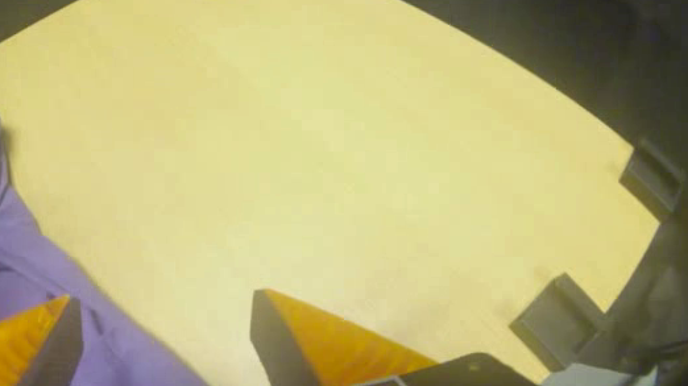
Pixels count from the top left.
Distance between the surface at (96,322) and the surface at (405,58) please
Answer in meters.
~0.34 m.
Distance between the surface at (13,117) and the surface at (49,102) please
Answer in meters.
~0.05 m.
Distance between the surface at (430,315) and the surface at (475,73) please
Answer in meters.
~0.23 m.
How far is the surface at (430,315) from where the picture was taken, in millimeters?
~260 mm.
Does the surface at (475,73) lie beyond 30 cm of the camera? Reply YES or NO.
YES.
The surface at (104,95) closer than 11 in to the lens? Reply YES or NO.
NO.
